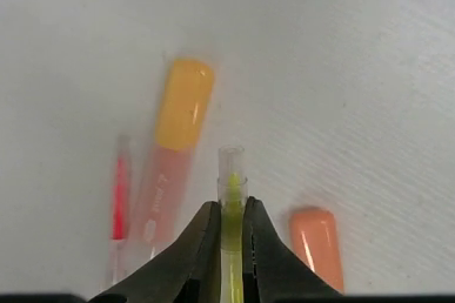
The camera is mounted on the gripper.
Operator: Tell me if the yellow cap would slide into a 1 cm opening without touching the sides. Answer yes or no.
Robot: no
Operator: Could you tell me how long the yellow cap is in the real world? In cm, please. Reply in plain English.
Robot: Around 4.7 cm long.
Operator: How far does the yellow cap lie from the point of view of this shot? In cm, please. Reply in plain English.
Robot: I'd say 23.2 cm.
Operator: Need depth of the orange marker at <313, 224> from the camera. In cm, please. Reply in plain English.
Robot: It's roughly 23.6 cm from the lens.
